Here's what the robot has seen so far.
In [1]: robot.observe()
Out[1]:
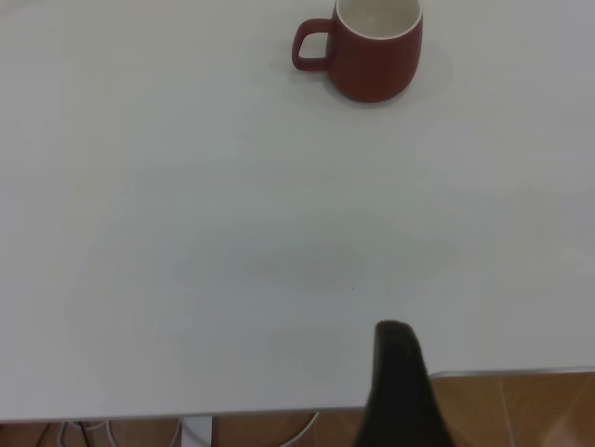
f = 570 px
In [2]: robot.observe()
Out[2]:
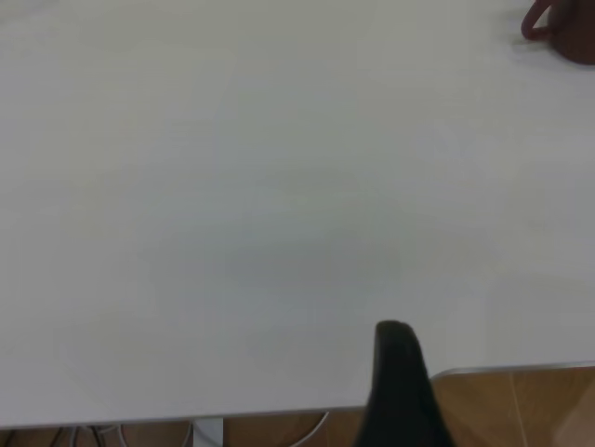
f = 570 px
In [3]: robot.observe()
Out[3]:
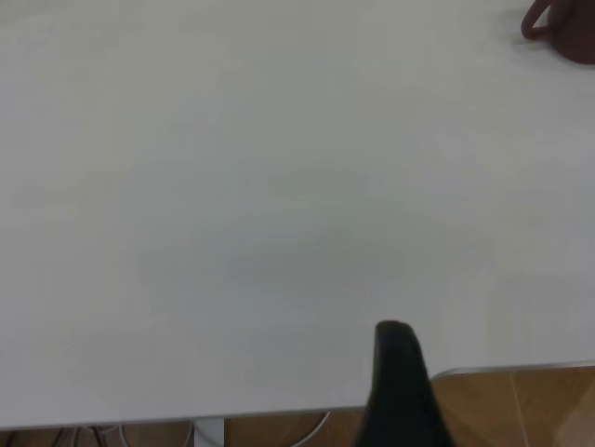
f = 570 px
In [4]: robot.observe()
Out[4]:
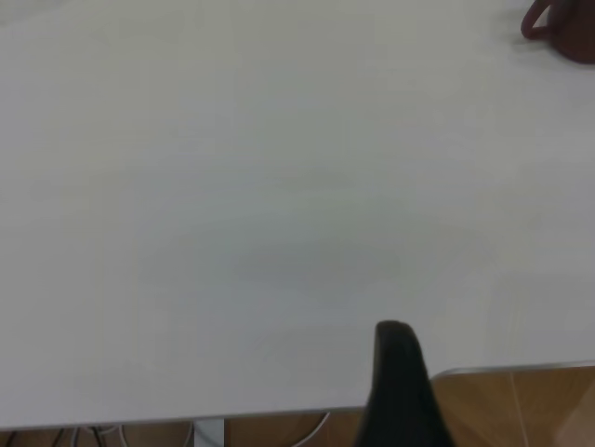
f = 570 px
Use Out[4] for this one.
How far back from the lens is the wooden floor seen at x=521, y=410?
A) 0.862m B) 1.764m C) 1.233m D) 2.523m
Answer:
C)
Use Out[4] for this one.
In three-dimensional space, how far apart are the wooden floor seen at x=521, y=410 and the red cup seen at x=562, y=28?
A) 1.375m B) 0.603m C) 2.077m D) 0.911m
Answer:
D)
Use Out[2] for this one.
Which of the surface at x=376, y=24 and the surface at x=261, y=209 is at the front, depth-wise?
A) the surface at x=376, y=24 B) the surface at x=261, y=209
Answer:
B)
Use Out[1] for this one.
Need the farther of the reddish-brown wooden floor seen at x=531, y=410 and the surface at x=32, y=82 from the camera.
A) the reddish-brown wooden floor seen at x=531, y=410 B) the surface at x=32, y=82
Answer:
A)
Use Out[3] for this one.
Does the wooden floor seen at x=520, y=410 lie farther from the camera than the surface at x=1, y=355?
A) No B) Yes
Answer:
B)
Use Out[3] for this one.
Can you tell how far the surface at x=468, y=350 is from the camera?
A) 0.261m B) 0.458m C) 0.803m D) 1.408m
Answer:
B)
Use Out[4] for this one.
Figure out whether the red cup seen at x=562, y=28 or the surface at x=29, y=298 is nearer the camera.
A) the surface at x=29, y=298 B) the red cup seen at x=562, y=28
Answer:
A)
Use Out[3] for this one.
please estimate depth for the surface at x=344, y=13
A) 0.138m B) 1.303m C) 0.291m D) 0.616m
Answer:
D)
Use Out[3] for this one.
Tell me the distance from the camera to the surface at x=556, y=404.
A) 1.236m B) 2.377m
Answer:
A)
